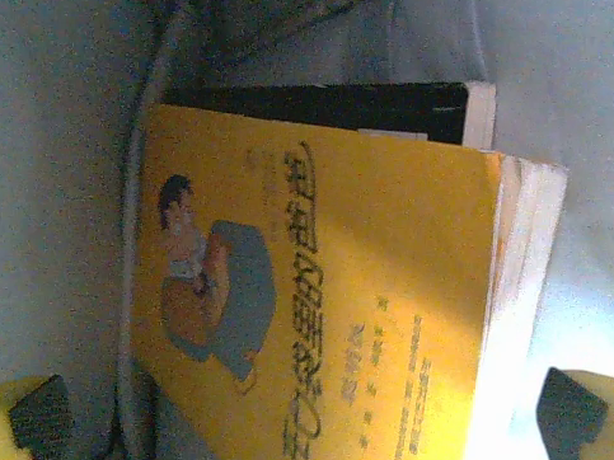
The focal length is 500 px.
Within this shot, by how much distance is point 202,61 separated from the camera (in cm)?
27.7

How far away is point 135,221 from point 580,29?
0.210 m

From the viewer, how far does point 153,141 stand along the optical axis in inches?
9.52

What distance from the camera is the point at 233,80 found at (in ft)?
0.898

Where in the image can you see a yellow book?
[331,324]

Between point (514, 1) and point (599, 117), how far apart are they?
0.052 m

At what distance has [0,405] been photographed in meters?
0.075

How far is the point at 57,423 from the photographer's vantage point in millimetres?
90

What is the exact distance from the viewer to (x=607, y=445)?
77mm

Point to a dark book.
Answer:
(318, 108)

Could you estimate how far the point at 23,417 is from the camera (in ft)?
0.260

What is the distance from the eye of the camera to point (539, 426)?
9.6 cm

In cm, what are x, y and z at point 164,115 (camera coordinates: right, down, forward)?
(-6.7, -5.4, 23.2)

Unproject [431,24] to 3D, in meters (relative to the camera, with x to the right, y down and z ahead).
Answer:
(0.047, -0.077, 0.187)

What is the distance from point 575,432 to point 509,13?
5.68 inches
